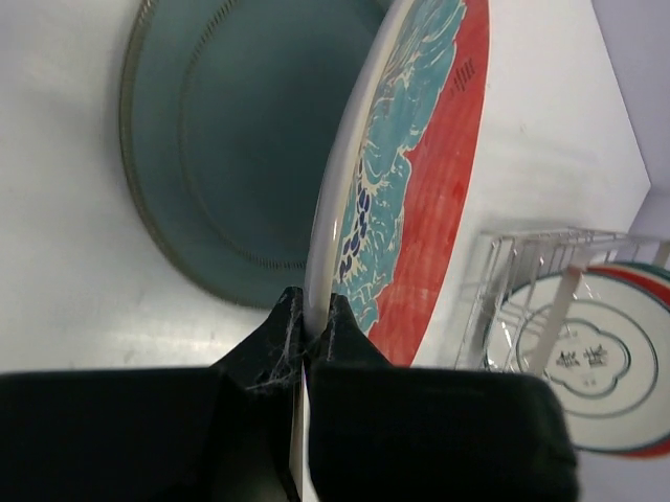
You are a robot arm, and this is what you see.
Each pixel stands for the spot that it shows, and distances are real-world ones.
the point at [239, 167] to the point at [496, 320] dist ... 0.370m
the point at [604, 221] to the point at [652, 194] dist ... 0.231m
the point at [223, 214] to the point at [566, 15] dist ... 0.389m
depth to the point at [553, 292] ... 0.436m
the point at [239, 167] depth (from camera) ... 0.224m
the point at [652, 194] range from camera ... 0.794m
